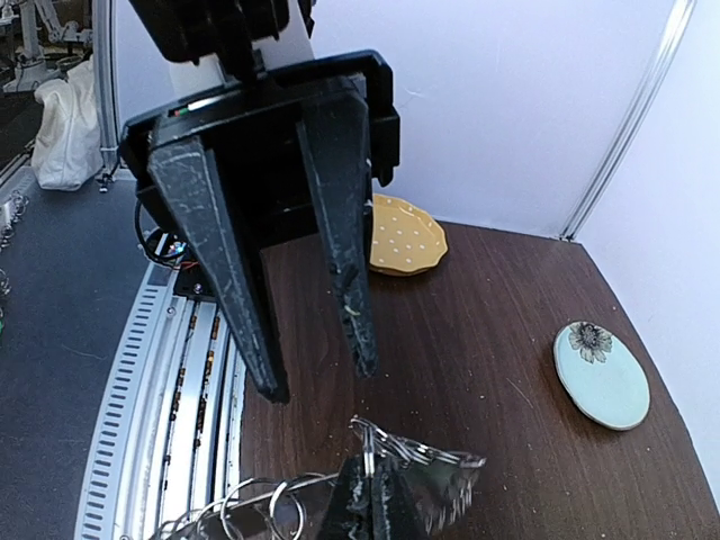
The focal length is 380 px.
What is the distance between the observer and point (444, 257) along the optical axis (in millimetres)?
635

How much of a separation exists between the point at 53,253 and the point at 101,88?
0.29m

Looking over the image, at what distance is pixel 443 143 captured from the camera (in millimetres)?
681

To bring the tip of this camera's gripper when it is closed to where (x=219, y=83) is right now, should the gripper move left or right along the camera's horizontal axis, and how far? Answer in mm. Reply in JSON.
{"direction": "left", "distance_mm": 60}

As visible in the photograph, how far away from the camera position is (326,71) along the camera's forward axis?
12.1 centimetres

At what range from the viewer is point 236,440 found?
344 millimetres

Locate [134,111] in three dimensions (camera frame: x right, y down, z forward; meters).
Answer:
(-0.407, -0.274, 0.552)

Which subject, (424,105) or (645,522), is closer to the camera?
(645,522)

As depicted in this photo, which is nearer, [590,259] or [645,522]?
[645,522]

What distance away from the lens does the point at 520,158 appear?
71.3cm

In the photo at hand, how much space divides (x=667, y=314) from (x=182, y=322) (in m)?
0.80

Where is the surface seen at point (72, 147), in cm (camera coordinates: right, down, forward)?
(-48.7, -19.8, 48.5)

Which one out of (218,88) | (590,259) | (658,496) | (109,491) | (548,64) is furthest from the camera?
(590,259)

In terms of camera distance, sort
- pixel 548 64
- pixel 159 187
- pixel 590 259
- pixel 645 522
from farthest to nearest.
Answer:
pixel 590 259
pixel 548 64
pixel 645 522
pixel 159 187

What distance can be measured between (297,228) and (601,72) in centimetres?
74.7

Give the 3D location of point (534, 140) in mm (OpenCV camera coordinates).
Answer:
(340, -254, 686)

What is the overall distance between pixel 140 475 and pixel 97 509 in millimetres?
58

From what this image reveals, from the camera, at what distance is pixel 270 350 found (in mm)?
95

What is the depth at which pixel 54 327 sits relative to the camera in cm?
35.9

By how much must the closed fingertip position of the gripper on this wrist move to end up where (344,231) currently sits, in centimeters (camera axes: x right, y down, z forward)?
(-0.7, -6.4, 0.5)

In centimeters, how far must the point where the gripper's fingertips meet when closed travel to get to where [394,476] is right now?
1.6

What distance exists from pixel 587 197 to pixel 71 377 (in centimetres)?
100.7

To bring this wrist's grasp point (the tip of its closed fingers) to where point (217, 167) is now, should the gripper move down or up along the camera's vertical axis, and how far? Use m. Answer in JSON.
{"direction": "up", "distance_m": 0.084}

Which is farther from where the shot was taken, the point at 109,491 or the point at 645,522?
the point at 645,522

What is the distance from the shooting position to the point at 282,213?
0.15m

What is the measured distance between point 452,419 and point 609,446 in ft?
0.82

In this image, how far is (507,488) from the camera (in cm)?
35.9
